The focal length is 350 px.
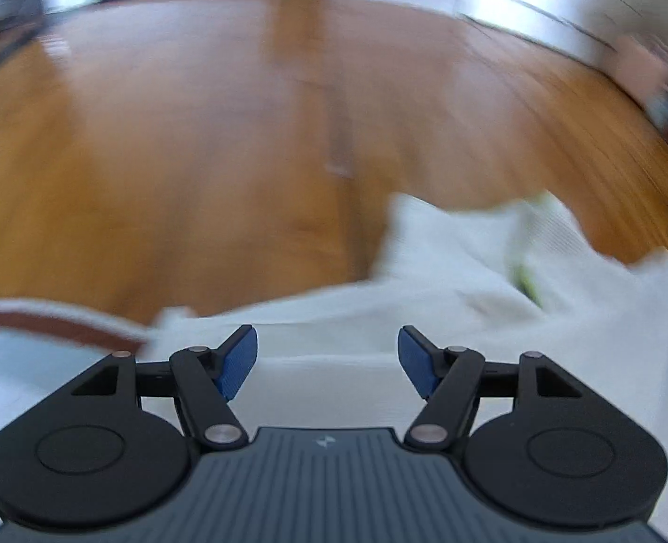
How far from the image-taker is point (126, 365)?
8.9 cm

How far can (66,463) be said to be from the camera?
0.04 metres

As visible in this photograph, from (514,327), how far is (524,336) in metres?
0.01

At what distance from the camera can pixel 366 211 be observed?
0.963 feet

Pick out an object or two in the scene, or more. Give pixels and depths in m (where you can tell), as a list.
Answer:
- white garment (484, 318): 0.232 m
- striped rug (14, 336)

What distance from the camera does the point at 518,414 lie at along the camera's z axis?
0.07m

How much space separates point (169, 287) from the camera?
0.23 metres

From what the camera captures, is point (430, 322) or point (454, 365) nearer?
point (454, 365)

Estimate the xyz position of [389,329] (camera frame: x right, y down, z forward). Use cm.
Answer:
(3.5, 3.7, 21.7)

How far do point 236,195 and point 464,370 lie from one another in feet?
0.80

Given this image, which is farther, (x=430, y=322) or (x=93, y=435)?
(x=430, y=322)

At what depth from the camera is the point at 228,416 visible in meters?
0.07

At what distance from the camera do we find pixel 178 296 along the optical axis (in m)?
0.22

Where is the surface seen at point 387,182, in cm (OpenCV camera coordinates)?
(5.0, -8.3, 31.9)

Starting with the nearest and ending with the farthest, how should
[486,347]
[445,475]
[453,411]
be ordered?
[445,475], [453,411], [486,347]

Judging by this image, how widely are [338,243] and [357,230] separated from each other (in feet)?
0.07

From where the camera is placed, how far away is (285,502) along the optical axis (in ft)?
0.15

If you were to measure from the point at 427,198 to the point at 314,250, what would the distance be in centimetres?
12.5
